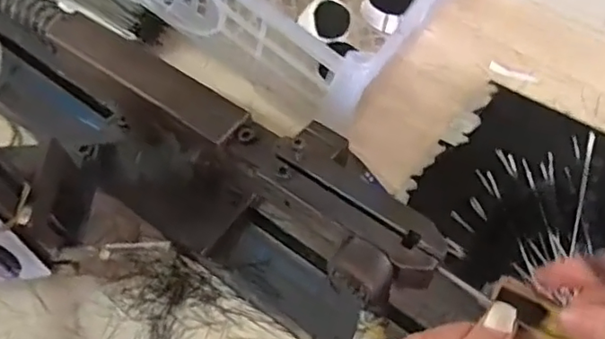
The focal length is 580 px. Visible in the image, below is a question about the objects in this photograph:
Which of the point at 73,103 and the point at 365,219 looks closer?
the point at 365,219

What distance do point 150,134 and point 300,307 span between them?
0.188 meters

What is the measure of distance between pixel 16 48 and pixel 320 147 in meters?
0.354

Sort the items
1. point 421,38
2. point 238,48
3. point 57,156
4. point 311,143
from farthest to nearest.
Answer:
point 421,38 > point 238,48 > point 57,156 > point 311,143

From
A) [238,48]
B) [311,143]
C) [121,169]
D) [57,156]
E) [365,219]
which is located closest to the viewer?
[365,219]

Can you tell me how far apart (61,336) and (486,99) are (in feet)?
1.363

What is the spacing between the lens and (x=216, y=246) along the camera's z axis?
44.1 centimetres

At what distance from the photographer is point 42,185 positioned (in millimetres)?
389

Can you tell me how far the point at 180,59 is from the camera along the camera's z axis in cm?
61.1

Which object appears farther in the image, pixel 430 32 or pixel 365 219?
pixel 430 32

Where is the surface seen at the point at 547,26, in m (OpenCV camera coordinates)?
(0.257, -0.150, 0.597)

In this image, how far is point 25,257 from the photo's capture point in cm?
39.4

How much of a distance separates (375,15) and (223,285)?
30.0cm

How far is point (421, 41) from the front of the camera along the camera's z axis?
0.594 m

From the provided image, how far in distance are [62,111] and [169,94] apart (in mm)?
152

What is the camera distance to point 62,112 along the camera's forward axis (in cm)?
52.9

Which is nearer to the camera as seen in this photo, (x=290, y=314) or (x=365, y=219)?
(x=365, y=219)

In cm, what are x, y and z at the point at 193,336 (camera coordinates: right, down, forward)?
(-8.3, 12.9, 45.5)

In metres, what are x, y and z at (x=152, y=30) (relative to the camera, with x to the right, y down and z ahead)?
(-0.149, -0.139, 0.602)

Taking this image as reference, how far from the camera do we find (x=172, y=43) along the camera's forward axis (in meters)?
0.614

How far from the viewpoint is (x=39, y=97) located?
539 millimetres

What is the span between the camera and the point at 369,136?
532mm

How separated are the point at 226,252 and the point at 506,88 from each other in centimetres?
30.3
